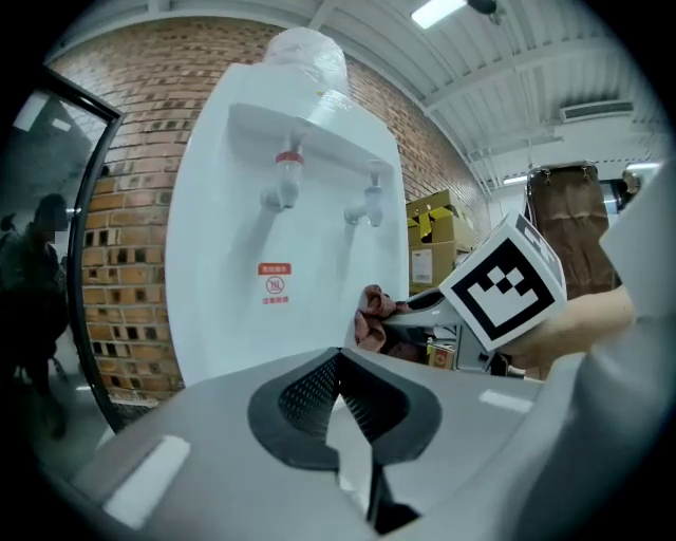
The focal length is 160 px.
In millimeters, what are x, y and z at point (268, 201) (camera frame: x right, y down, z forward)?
(-72, -73, 154)

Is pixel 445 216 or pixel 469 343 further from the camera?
pixel 445 216

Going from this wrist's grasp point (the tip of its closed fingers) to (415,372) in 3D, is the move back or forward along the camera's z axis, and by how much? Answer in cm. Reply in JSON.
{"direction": "back", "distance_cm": 4.6}

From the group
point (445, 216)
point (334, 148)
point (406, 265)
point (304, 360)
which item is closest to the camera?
point (304, 360)

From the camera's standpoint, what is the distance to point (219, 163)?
11.1 cm

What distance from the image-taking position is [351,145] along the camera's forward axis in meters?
0.180

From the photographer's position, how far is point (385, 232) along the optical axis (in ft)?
0.809

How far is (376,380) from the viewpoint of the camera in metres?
0.067

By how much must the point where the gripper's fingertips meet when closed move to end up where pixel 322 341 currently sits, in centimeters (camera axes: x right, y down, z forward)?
(-2.5, 3.6, 7.8)

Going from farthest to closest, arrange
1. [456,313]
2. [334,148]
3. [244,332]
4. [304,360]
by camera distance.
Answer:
1. [334,148]
2. [244,332]
3. [456,313]
4. [304,360]

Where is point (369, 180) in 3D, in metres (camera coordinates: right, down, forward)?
(0.054, -0.149, 0.240)

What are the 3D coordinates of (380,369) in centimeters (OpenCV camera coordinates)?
(2.3, 5.2, 7.4)

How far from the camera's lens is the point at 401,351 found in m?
0.176

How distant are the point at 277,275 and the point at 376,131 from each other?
0.880ft

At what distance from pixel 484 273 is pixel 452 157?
265.9cm

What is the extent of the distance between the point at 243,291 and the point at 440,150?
2301 mm

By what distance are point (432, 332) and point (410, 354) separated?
0.053 metres

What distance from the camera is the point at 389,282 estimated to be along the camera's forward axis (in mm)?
245

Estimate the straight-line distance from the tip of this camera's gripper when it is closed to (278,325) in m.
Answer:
0.086

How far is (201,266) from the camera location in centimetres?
10.7

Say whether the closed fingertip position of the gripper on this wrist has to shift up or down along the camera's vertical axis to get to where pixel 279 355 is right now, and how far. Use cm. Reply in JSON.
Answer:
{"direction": "down", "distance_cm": 4.1}

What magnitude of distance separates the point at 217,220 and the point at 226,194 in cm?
2.7

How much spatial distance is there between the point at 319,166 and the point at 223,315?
20.8cm

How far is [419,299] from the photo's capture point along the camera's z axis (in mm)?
201

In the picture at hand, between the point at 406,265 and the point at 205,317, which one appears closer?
the point at 205,317

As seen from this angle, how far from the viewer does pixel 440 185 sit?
1.286m

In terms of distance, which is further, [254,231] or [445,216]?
[445,216]
